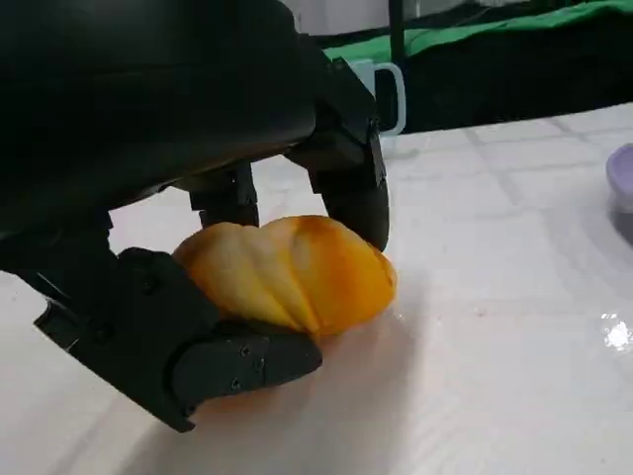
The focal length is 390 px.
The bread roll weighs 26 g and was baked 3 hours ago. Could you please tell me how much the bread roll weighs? 26 g
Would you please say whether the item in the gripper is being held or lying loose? Being held
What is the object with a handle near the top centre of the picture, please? A white mug
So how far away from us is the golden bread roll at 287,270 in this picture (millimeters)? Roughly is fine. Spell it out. one hundred sixteen millimetres
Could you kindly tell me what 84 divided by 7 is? 12
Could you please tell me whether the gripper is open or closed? The gripper is closed around an object.
